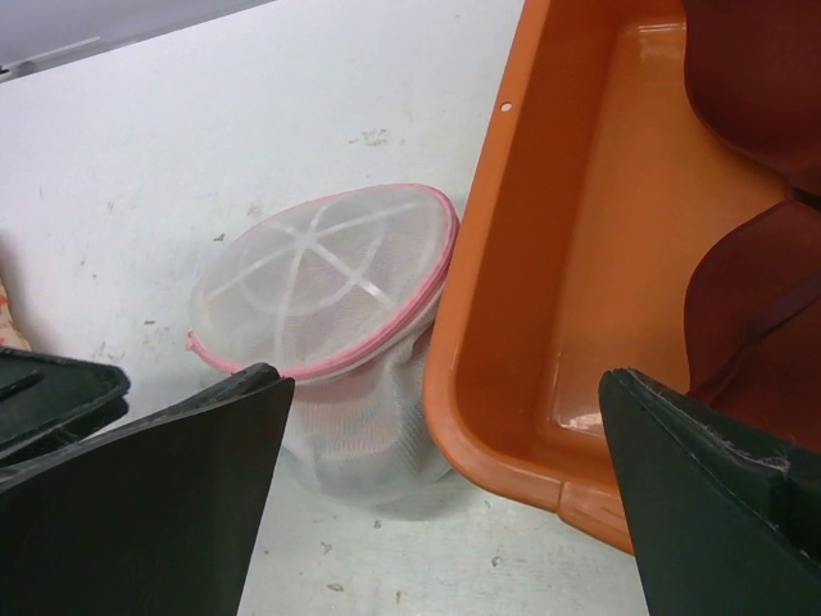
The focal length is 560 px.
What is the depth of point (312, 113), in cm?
50.1
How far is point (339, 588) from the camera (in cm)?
33.8
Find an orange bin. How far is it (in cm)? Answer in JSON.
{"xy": [613, 191], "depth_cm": 36.8}
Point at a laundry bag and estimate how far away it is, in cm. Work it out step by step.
Position in the image: (314, 295)
Opposite edges: (315, 487), (325, 198)
Size in the image = sqrt((325 - 315)^2 + (487 - 198)^2) = 289 px
True size ≈ 16.4 cm
Depth = focal length * true size / size in the image = 560 * 16.4 / 289 = 31.8 cm
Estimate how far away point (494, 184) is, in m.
0.278
